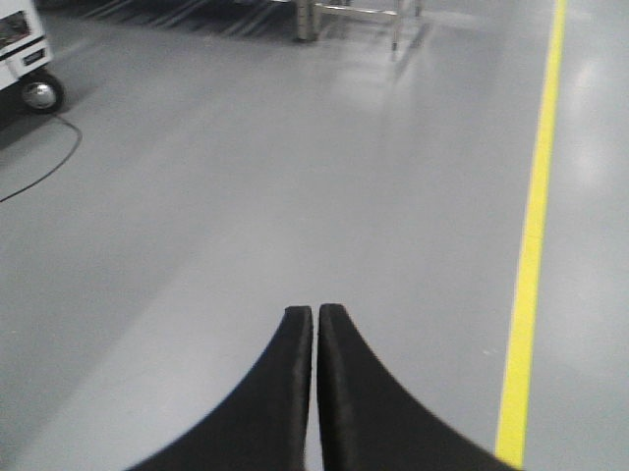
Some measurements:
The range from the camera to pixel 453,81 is 94.3 inches.
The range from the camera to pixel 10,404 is 46.2 inches.
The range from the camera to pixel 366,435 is 2.6 inches.
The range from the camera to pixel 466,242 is 60.8 inches.
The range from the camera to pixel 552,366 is 47.8 inches.
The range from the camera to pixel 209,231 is 63.7 inches.
